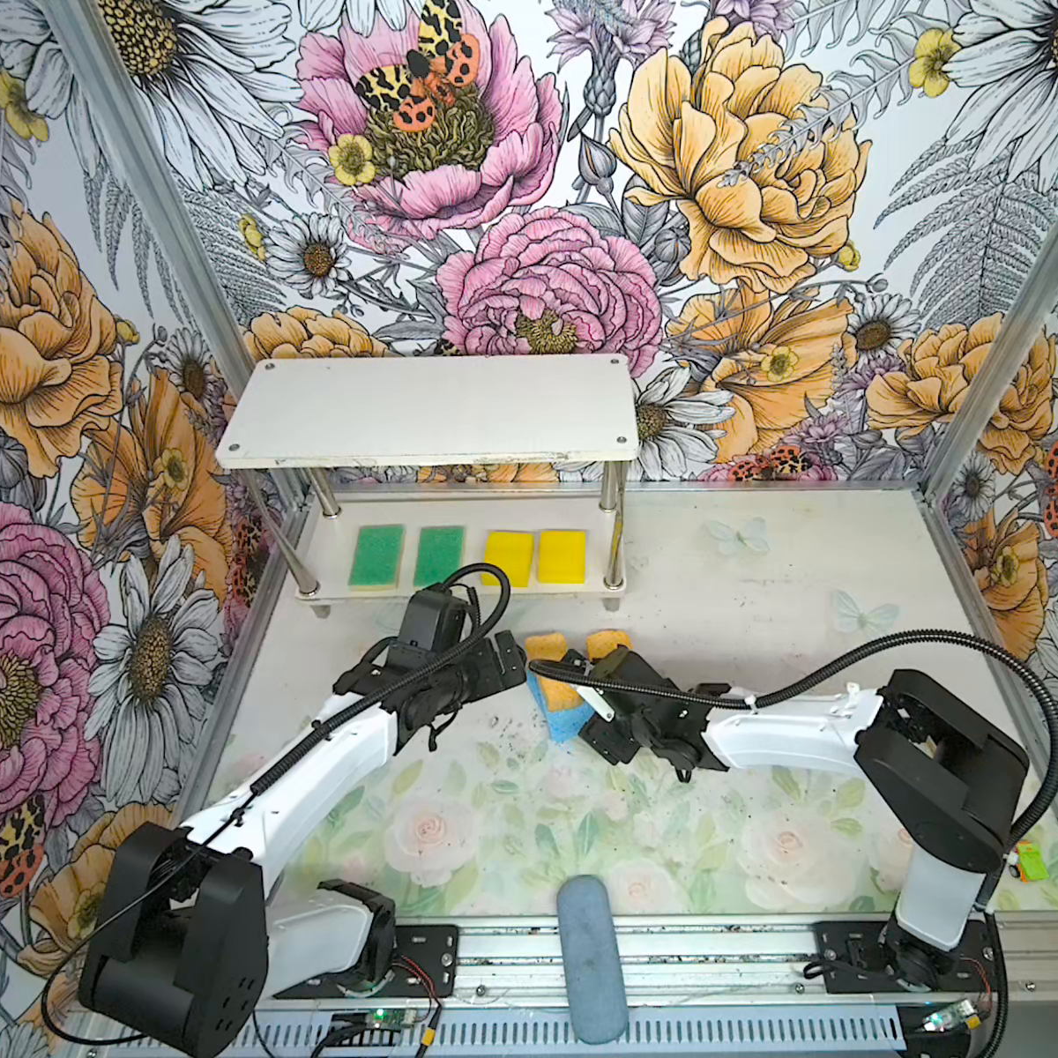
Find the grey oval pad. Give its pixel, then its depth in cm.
(592, 942), 73.6 cm
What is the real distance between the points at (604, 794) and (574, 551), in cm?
36.3
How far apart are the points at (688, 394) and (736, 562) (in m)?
0.296
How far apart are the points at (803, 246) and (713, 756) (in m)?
0.723
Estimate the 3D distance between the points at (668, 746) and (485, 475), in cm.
74.5
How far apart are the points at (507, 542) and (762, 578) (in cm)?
42.9
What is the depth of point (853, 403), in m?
1.158
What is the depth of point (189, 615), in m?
0.956
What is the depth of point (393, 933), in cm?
69.3
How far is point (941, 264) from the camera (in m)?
0.973
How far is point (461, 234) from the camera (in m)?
0.936
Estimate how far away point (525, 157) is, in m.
0.863
